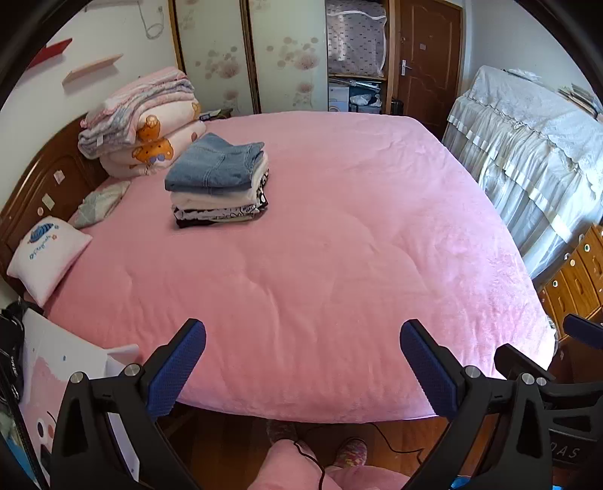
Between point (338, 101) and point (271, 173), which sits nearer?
point (271, 173)

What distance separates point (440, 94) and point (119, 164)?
316.3 cm

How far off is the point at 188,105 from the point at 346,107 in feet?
5.415

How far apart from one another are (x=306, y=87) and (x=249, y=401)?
2.343m

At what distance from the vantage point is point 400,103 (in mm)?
1934

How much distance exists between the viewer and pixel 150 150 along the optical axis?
96.5 centimetres

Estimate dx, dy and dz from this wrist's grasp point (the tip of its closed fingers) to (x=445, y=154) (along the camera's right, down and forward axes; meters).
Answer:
(0.675, -0.504, 0.731)

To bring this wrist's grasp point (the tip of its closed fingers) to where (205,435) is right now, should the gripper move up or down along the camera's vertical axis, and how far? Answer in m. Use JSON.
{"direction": "down", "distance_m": 0.707}

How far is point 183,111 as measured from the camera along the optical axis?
108.2 centimetres

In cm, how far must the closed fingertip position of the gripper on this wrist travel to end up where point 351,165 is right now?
81.0

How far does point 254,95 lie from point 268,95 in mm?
142

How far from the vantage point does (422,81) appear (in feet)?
5.997

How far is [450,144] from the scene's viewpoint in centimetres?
151.9

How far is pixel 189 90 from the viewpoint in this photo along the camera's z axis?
1.094 meters

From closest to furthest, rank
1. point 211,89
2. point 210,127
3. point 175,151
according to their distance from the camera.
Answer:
point 175,151, point 210,127, point 211,89

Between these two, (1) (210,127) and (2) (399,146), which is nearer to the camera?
(2) (399,146)

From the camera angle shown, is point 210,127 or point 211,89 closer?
point 210,127

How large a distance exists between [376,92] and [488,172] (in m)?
1.564

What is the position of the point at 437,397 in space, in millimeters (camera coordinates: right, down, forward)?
(55, 58, 69)

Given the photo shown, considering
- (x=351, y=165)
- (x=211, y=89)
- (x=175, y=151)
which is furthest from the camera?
(x=211, y=89)

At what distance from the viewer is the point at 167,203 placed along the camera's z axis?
2.470 feet

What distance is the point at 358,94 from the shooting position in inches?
78.07

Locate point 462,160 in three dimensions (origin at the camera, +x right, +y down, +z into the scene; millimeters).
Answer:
(1189, -693, 1303)

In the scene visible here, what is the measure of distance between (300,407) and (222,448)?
0.739 meters

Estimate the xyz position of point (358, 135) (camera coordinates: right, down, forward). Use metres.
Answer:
(0.294, -0.614, 1.058)

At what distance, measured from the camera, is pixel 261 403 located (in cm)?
28.7

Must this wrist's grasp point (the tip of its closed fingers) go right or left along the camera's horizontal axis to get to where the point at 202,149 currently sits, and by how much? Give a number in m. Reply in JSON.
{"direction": "left", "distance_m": 0.247}
